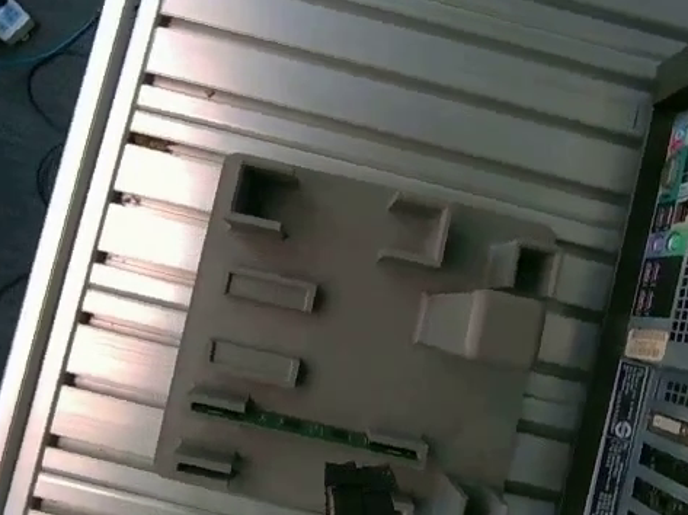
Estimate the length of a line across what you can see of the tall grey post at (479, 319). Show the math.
Real size ≈ 2.8 cm
Endpoints: (473, 360), (484, 289)
Size in pixels = √((484 - 473)² + (360 - 289)²) = 72 px
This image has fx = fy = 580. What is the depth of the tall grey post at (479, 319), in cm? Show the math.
Depth = focal length · real size / size in pixels = 580 · 2.8 / 72 = 22.6 cm
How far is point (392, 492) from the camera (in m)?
0.147
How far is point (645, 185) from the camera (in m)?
0.357
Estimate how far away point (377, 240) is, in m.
0.363
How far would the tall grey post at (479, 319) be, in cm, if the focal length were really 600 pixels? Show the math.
Depth = focal length · real size / size in pixels = 600 · 2.8 / 72 = 23.3 cm
